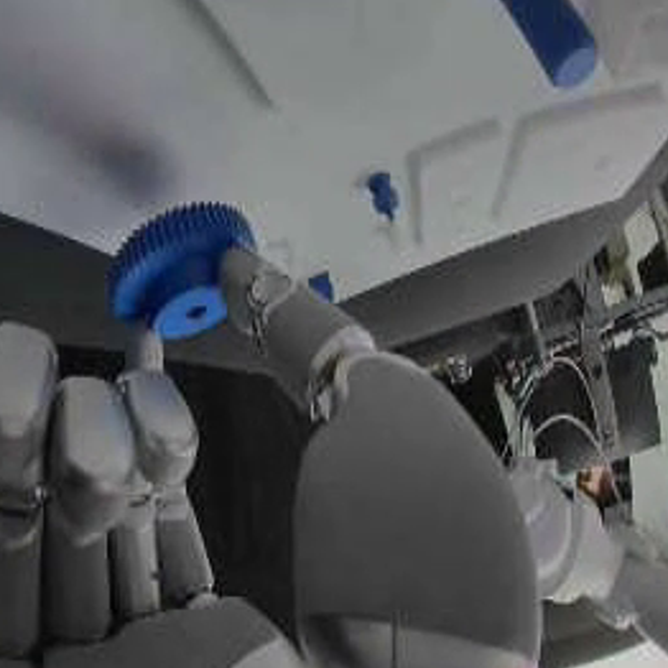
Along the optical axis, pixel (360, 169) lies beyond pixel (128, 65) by 96 millimetres.
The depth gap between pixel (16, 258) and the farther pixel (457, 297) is 383 millimetres.
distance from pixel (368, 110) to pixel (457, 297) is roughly 407 millimetres
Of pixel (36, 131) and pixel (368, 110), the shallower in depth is pixel (36, 131).
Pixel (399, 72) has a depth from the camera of 124 millimetres.
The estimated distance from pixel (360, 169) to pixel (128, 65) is 121 millimetres.
